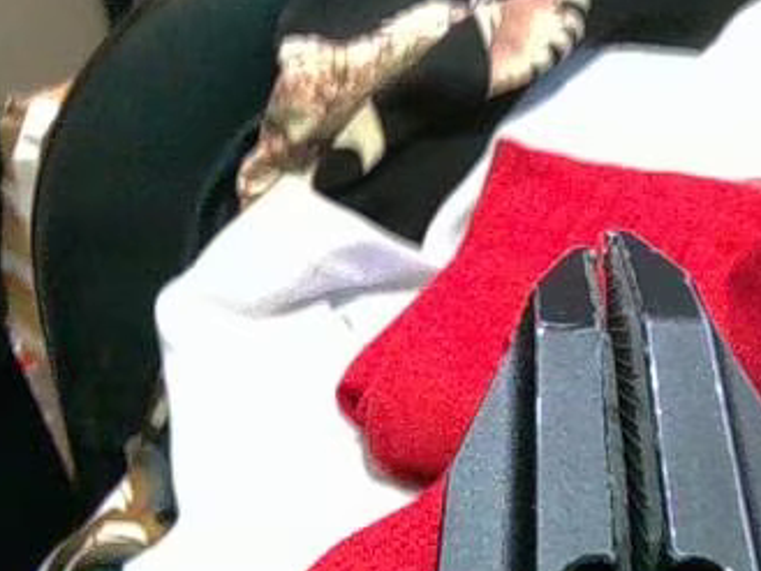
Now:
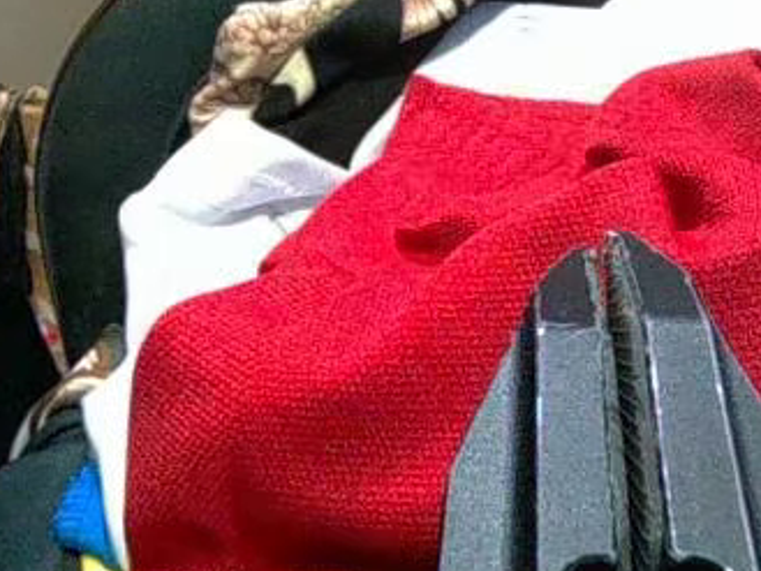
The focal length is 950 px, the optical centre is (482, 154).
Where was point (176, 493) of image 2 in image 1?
out of view
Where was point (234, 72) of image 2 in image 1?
[292, 134]
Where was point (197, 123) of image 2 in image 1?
[248, 195]
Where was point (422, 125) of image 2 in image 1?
[516, 200]
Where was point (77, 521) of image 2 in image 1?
out of view
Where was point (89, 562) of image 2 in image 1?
out of view
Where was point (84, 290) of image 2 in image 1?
[90, 358]
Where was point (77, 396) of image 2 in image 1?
[115, 555]
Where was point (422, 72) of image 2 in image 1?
[508, 133]
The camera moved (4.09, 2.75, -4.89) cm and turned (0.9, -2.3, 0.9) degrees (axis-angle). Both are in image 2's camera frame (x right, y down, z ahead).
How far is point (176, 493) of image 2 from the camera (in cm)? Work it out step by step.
In image 1: out of view, so can't triangulate
Depth by eye ≈ 16.2 cm
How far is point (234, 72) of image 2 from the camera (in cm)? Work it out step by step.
In image 1: (292, 134)
Lens distortion: small
Corrected for the turn = (292, 134) rotated by (-0.9, 2.3, -0.9) degrees = (331, 152)
Shift in x = 331 - 234 = 97 px
Pixels from centre = 331 - 482 = -151 px
Depth = (focal length * move right - pixels from centre * move ahead) / shift = (950 * 4.09 - (-151) * (-4.89)) / 97 = (3885.5 - 738.39) / 97 = 3147.11 / 97 = 32.4 cm
